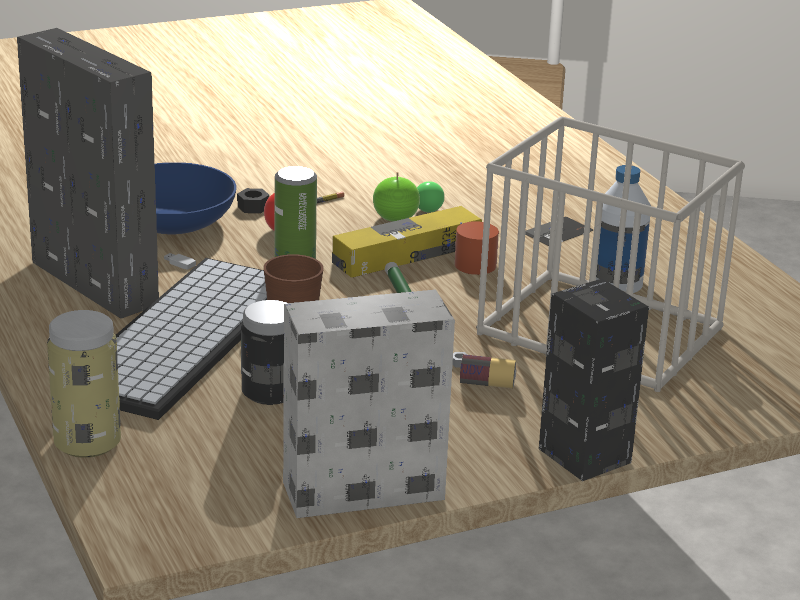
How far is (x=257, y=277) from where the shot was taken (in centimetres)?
219.9

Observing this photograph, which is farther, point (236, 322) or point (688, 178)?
point (688, 178)

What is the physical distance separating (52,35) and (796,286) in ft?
3.240

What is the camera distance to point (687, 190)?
4605 millimetres

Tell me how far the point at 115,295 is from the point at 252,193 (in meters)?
0.368

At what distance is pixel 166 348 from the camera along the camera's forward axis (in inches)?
79.95

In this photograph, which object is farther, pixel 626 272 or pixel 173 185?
pixel 173 185

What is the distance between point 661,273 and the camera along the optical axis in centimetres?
228.7

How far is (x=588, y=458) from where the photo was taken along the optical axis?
1834mm

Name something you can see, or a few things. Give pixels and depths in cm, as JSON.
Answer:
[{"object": "nut", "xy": [252, 200], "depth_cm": 239.8}, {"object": "jar", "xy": [263, 352], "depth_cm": 192.3}]

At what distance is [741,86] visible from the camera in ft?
14.631

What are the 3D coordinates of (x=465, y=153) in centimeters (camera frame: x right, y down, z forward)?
(9.8, -21.8, 262.1)

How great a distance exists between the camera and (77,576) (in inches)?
120.10

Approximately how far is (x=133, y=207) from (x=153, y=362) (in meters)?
0.198

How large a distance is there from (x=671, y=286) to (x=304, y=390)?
0.479m

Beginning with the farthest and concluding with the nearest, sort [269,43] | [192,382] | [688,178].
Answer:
[688,178] → [269,43] → [192,382]

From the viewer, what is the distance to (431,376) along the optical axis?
173.0 cm

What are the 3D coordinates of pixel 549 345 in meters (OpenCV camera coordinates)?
(0.156, 0.047, 1.834)
